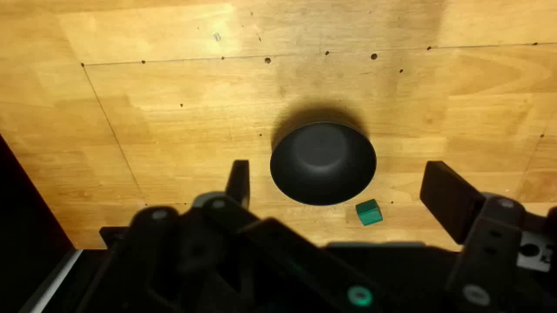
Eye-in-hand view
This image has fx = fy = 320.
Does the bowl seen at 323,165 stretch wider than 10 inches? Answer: Nope
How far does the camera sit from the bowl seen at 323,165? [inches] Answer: ~24.3 inches
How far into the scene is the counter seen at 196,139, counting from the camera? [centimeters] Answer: ~59.7 centimeters
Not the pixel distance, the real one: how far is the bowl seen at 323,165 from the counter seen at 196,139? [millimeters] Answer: ~247 millimeters
